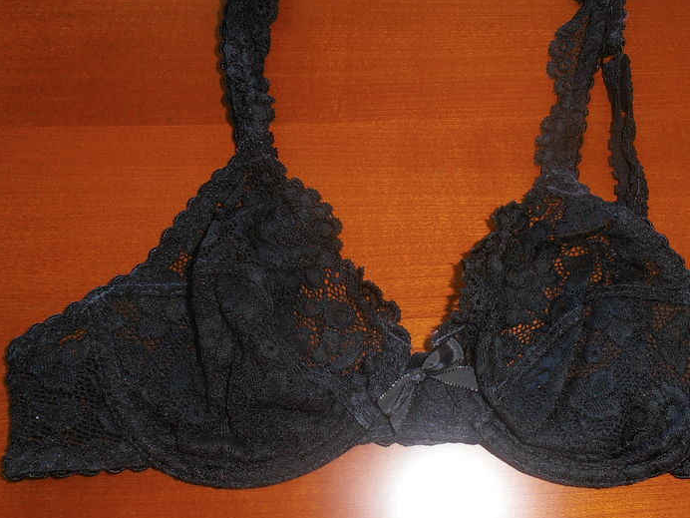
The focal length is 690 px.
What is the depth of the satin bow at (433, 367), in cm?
31.9
